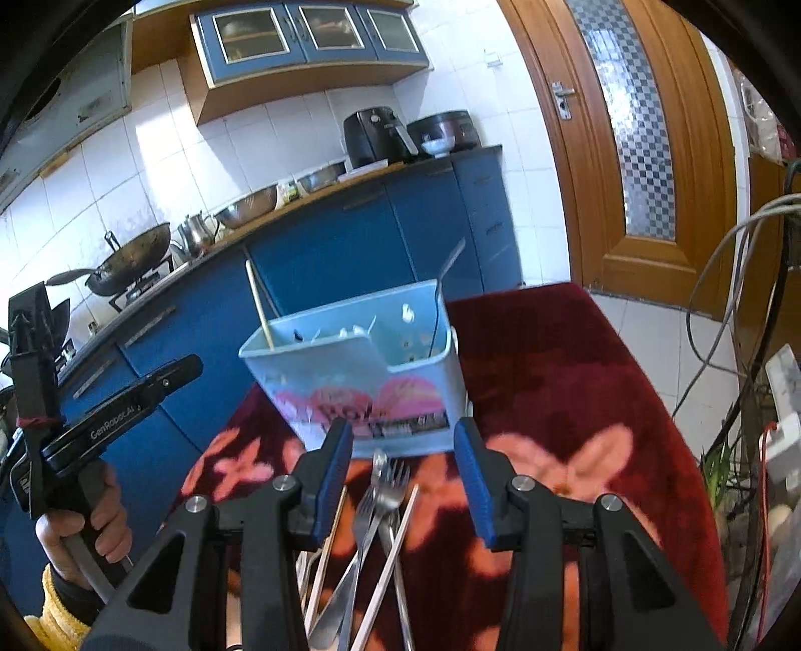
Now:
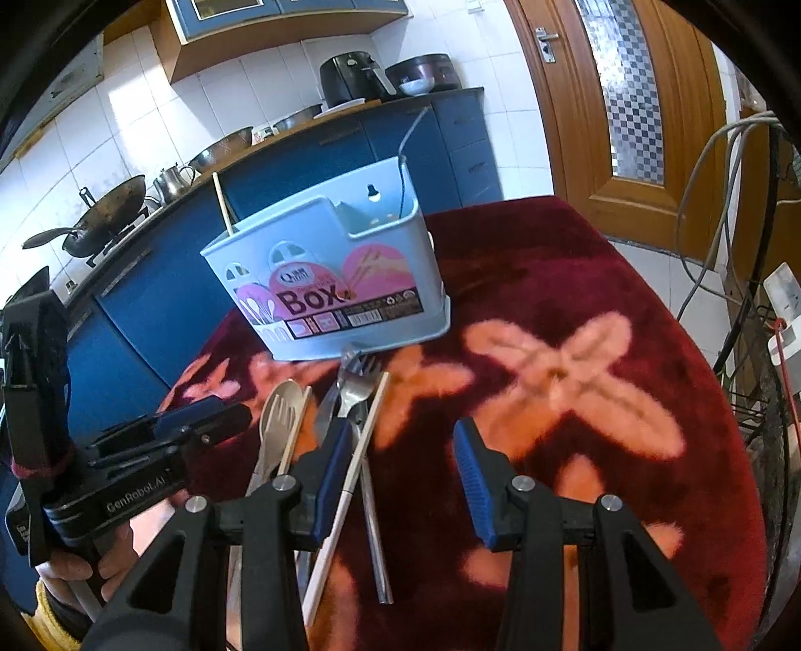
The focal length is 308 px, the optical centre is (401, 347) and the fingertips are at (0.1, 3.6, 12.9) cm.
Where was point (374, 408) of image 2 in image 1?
[406, 518]
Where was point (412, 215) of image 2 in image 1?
[446, 352]
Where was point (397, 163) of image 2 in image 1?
[433, 292]
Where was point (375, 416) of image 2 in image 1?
[406, 525]
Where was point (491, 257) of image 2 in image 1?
[510, 360]
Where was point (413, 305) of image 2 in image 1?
[441, 423]
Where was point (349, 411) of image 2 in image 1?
[383, 516]
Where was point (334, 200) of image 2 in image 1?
[371, 318]
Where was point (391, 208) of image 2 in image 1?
[424, 327]
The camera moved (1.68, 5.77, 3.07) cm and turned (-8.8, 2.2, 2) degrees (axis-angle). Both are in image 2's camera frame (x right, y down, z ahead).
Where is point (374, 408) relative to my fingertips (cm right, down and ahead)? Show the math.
In image 1: (406, 518)
Lens distortion: too large to triangulate
Depth ≈ 20.1 cm
Right of the camera = (x - centre x) · depth / focal length = (374 - 401) · 20.1 / 308 = -1.8 cm
Down from the camera = (y - centre y) · depth / focal length = (408 - 347) · 20.1 / 308 = 4.0 cm
Offset = (right, down, depth) - fingertips = (-1.8, 4.0, 20.1) - (0.1, 3.6, 12.9) = (-1.9, 0.4, 7.2) cm
Between the fingers? no
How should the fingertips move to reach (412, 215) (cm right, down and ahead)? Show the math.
In image 1: (446, 352)
Lens distortion: too large to triangulate
Depth ≈ 19.6 cm
Right of the camera ≈ 0.8 cm
Down from the camera ≈ -9.0 cm
Offset = (right, down, depth) - fingertips = (0.8, -9.0, 19.6) - (0.1, 3.6, 12.9) = (0.7, -12.6, 6.7) cm
Between the fingers? no
